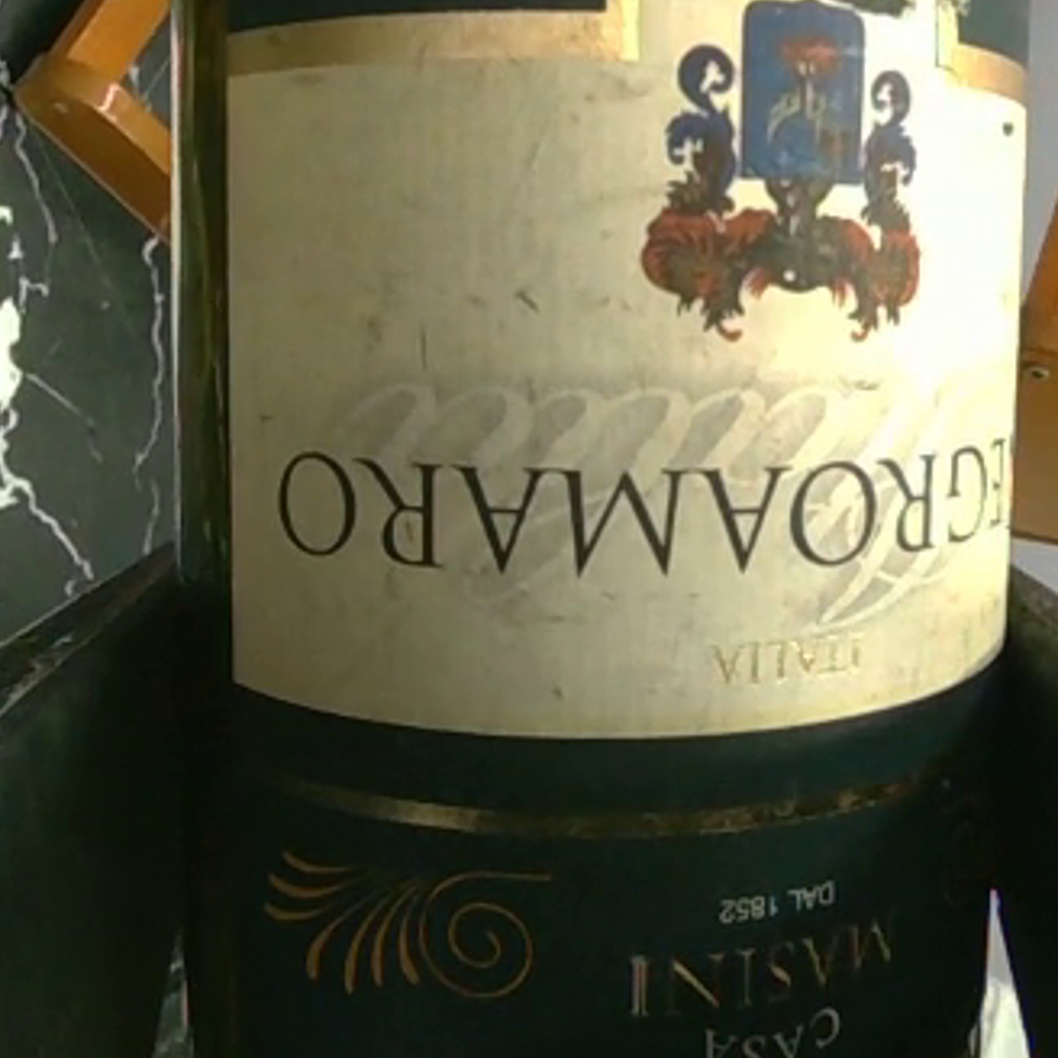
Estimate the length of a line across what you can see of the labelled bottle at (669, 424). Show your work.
Real span: about 6.0 cm
Endpoints: (224, 422), (1011, 427)
Apparent span = sqrt((1011 - 224)^2 + (427 - 422)^2) = 787 px
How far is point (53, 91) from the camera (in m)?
0.40
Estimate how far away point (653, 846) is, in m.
0.10
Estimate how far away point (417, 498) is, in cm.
9.5
